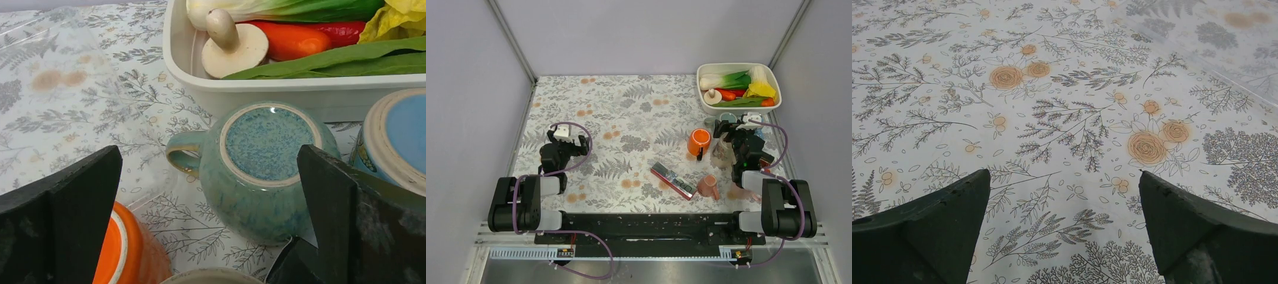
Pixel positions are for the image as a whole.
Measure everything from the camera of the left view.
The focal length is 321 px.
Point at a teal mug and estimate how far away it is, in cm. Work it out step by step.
Pixel: (263, 154)
Endpoints: (230, 228), (269, 101)
Size in pixels = √((269 − 230)² + (228 − 101)²) = 133 px
Physical size ≈ 9.7 cm
Depth = focal length × physical size / size in pixels = 321 × 9.7 / 133 = 23.4 cm
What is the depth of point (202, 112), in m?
0.362
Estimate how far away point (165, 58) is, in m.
0.306
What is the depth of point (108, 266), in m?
0.182
